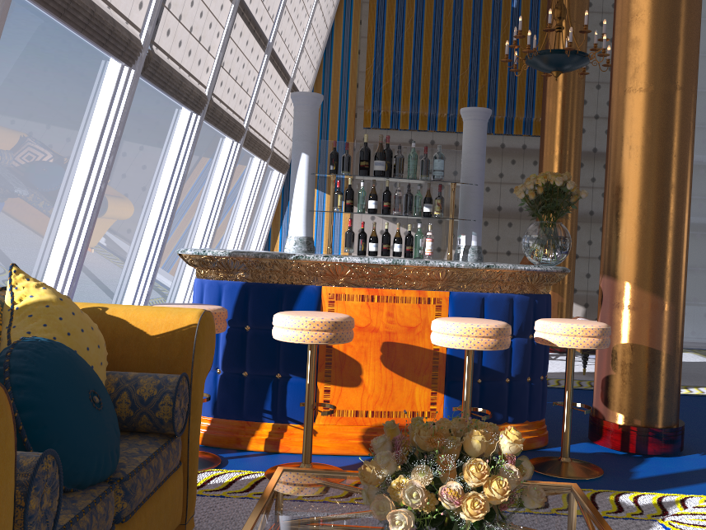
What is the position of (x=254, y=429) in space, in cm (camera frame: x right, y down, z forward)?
(-53, 88, 394)

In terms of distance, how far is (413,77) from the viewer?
10.3 meters

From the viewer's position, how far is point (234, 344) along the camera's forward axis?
13.0ft

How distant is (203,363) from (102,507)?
880 millimetres

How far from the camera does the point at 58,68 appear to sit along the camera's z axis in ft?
77.4

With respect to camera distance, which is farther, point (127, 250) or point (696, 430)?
point (127, 250)

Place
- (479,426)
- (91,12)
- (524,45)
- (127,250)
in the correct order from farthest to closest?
(127,250), (524,45), (91,12), (479,426)

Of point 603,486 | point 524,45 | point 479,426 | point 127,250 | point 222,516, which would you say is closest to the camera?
point 479,426

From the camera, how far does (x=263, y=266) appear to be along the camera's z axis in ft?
12.8

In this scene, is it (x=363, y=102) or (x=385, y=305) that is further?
(x=363, y=102)

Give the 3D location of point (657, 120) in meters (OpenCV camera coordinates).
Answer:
(1.75, -0.83, 4.12)

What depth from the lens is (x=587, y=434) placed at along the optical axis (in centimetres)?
463

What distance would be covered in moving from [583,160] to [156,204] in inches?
233

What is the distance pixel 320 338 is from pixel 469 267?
1.04m

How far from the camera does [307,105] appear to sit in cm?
515

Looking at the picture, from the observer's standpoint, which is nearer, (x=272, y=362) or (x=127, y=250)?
(x=272, y=362)

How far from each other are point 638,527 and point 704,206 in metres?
8.27

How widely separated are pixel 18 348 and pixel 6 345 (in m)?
0.22

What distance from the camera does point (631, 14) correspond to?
421 centimetres

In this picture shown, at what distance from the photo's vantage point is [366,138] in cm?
515

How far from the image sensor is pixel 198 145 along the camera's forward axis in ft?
89.9

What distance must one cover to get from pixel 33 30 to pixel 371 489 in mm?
24791

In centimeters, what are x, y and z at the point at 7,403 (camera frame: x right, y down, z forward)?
(-65, 26, 140)
